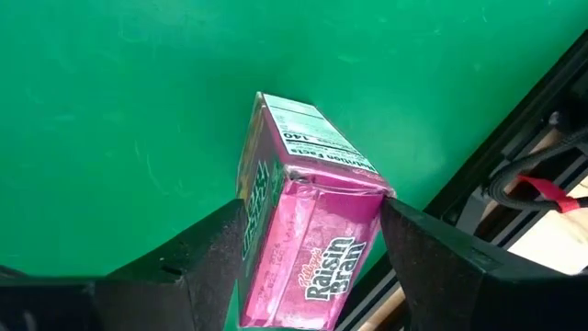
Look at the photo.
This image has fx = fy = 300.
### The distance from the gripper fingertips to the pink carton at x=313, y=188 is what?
approximately 1.2 cm

